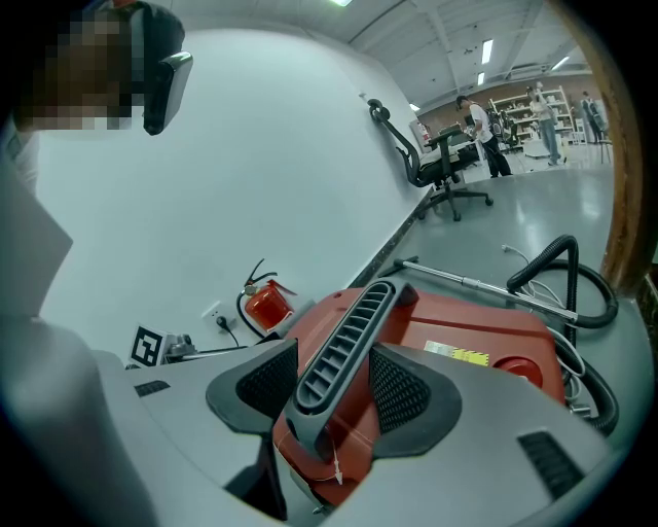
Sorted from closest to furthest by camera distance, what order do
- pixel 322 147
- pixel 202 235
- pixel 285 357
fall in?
pixel 285 357
pixel 202 235
pixel 322 147

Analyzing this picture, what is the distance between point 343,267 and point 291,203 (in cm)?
40.8

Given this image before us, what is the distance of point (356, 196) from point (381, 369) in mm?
935

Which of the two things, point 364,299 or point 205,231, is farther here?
point 205,231

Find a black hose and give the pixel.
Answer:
(573, 270)

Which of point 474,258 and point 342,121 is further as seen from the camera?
point 342,121

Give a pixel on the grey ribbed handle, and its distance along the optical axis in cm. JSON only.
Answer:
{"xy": [344, 345], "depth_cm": 9.9}

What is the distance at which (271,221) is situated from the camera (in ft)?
1.94

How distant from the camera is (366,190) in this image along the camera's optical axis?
3.078 ft

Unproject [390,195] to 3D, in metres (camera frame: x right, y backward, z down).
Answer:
(0.452, -1.108, -0.535)

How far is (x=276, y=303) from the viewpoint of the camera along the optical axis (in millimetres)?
475

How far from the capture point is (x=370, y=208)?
3.144 ft

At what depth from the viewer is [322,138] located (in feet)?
2.41

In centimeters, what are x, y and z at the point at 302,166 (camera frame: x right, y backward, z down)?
(-14.2, -66.9, -47.1)

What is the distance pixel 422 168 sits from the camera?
953 millimetres

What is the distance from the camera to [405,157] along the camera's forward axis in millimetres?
1096

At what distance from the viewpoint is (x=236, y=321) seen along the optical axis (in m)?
0.50

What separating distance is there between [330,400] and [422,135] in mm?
1874

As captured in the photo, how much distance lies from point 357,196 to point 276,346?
0.94 meters
